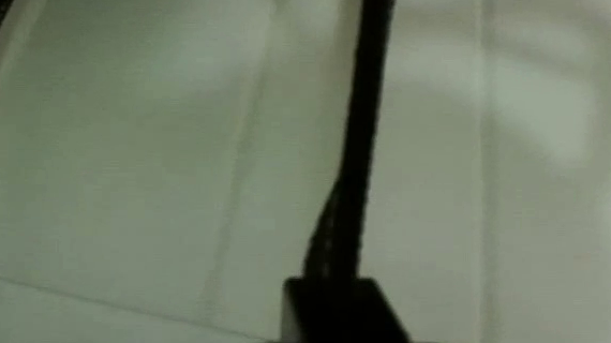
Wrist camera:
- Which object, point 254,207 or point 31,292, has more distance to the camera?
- Point 254,207 lies farther out.
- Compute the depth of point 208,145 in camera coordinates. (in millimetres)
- Its depth is about 260 millimetres.
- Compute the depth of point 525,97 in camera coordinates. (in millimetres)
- Roughly 301 millimetres.
